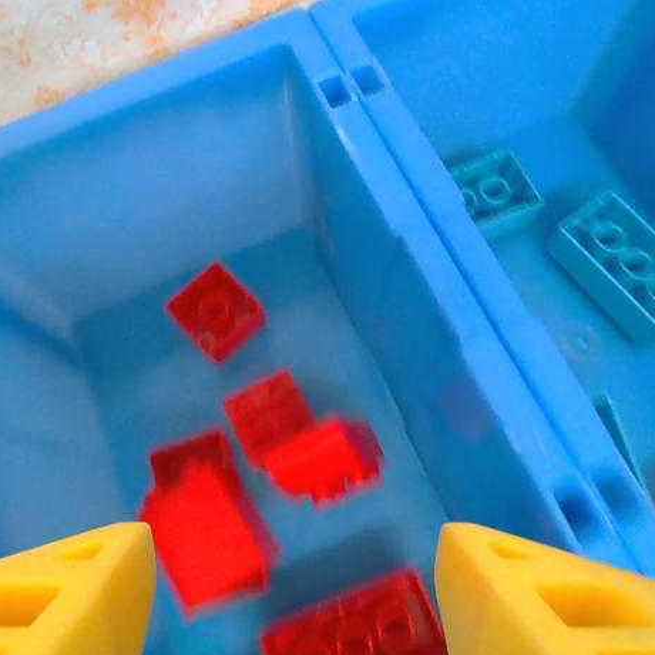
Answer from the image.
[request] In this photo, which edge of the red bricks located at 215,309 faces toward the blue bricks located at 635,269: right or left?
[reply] Right
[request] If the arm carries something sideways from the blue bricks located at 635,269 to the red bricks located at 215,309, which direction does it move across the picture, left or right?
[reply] Left
